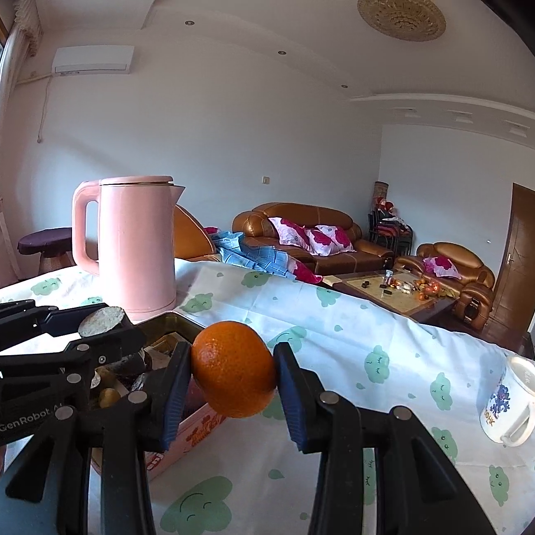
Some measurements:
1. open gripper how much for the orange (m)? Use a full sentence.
To fit around the orange, the fingers should spread 0.034 m.
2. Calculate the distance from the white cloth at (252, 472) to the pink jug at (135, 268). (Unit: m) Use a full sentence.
The distance of the white cloth at (252, 472) from the pink jug at (135, 268) is about 0.319 m.
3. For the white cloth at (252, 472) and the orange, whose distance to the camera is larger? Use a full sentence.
Comparing how far the white cloth at (252, 472) and the orange are from the camera, the farther is the white cloth.
